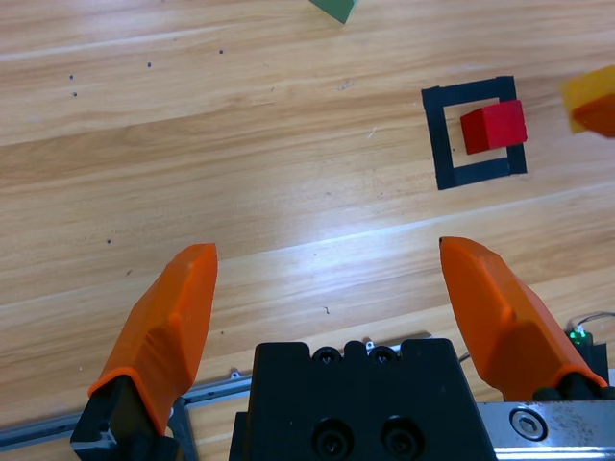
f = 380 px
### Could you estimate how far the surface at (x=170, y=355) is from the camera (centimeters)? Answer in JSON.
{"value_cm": 9.6}

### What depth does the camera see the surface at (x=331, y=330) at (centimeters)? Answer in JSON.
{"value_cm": 37.8}

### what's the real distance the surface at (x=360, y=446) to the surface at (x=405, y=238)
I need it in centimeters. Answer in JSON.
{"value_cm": 33.6}

